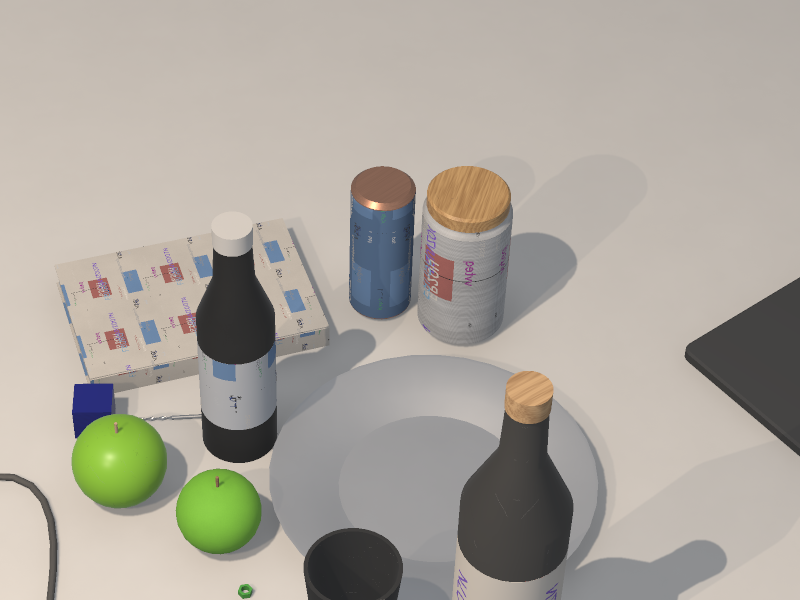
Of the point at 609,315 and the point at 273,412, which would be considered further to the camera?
the point at 609,315

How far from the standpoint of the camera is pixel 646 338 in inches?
68.71

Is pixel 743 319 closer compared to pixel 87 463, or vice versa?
pixel 87 463

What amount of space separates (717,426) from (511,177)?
13.27 inches

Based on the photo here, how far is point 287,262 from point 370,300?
3.37 inches

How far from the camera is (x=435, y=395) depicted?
1.679 m

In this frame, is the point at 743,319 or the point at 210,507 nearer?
the point at 210,507

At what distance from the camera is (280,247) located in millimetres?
1778

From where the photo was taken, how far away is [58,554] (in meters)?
1.566

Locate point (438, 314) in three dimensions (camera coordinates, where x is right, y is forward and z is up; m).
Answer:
(0.032, 1.709, -0.012)

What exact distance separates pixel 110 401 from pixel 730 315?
0.535m

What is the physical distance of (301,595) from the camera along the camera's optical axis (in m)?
1.546

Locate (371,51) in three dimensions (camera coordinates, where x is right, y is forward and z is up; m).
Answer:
(-0.028, 2.007, 0.242)

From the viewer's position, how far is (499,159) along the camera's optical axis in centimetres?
190.1

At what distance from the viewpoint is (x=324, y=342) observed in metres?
1.724

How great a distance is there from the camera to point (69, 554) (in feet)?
5.138

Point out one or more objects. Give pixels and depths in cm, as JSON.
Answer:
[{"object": "plate", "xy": [408, 460], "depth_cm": 163.7}, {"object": "bottle", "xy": [236, 349], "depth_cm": 154.1}]

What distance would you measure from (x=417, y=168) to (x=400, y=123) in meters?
0.065
